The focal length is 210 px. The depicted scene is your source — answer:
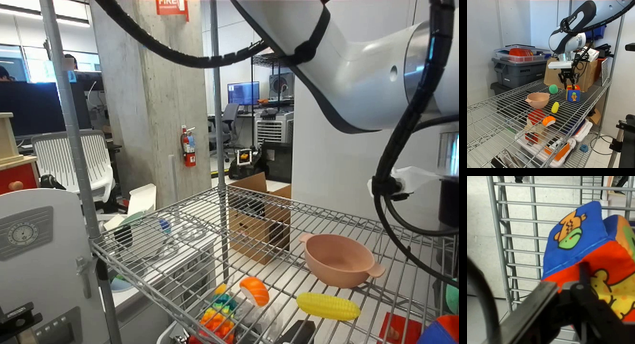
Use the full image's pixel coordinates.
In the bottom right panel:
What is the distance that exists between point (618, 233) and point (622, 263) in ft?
0.077

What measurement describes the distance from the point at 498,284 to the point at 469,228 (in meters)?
0.348

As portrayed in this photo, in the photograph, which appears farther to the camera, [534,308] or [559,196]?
[559,196]

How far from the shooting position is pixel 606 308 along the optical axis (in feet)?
0.302

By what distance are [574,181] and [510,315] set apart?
2.693 ft

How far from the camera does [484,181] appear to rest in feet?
3.309

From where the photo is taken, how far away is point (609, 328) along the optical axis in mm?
78

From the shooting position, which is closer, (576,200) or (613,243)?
(613,243)

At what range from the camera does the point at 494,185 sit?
0.789 feet

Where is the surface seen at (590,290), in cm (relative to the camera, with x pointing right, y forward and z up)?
(2.2, 11.6, -1.7)

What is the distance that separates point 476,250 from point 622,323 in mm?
1206

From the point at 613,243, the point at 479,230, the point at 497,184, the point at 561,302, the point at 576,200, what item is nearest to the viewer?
the point at 561,302

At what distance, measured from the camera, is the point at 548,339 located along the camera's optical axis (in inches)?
4.46

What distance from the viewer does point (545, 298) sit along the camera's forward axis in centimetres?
11.0

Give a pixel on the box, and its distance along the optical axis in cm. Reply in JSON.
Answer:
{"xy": [606, 255], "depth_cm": 14.9}

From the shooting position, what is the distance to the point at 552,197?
936mm

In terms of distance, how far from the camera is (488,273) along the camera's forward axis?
126.3 centimetres

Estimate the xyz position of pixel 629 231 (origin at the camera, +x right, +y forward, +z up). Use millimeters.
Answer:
(67, 171, 25)
